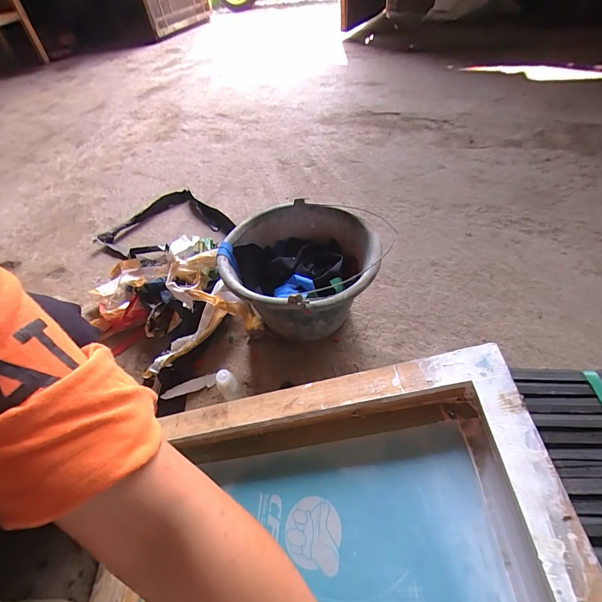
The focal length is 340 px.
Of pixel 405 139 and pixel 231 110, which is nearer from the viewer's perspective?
pixel 405 139

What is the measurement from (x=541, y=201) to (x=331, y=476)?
0.845 metres

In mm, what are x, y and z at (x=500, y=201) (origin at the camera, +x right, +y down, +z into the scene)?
(496, -247, 839)

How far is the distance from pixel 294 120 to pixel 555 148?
82.3 centimetres

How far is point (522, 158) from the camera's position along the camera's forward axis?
94.5 cm

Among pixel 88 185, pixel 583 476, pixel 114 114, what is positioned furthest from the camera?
pixel 114 114

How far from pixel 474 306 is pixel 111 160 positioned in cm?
120.4

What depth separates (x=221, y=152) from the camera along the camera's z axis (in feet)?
3.674

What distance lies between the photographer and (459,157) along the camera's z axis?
981 mm

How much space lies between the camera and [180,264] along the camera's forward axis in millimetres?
638

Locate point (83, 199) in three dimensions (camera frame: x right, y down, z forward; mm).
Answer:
(-642, -300, 999)

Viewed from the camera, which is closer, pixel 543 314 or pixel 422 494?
pixel 422 494

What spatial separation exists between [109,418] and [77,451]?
0.018m

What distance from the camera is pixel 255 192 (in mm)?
939

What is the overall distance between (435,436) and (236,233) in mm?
426

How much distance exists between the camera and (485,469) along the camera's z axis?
32.4cm

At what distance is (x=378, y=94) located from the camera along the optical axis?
1320 mm

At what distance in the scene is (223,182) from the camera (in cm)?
98.8

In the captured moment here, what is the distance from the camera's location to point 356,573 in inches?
12.48

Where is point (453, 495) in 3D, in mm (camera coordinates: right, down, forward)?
(146, 186, 323)

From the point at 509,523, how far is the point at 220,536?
0.269 m

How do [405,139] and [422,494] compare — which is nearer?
[422,494]

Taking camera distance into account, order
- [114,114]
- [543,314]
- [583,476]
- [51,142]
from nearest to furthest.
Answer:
1. [583,476]
2. [543,314]
3. [51,142]
4. [114,114]
